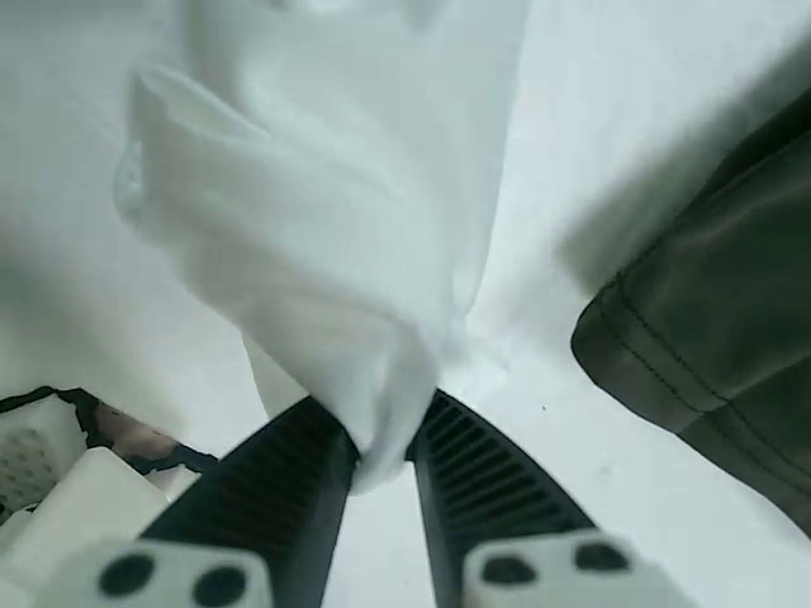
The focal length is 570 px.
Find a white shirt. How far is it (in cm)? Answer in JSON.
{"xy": [317, 241], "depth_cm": 12.8}
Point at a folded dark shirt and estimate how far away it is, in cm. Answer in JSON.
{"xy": [710, 342], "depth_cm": 13.3}
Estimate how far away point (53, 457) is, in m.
0.214
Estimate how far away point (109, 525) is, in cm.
19.8
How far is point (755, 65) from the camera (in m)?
0.122
